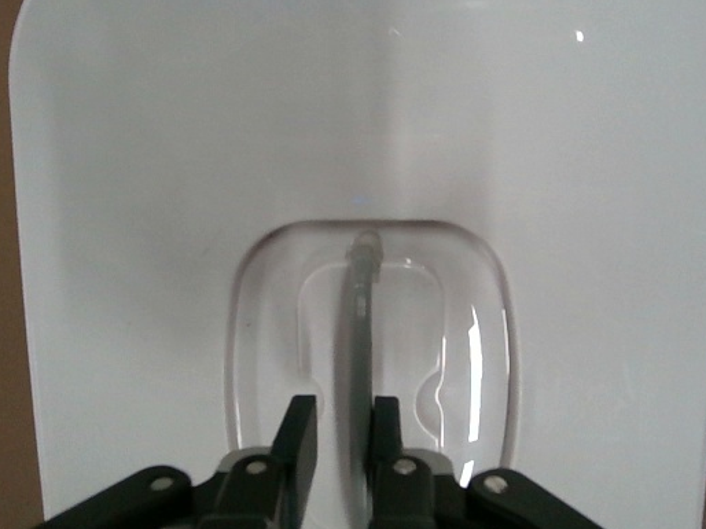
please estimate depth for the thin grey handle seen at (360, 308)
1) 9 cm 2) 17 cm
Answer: 2
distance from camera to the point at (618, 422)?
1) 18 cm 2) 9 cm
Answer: 1
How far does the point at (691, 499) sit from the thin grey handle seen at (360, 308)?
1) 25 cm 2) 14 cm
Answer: 2
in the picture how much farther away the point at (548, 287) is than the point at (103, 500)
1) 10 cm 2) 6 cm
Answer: 2
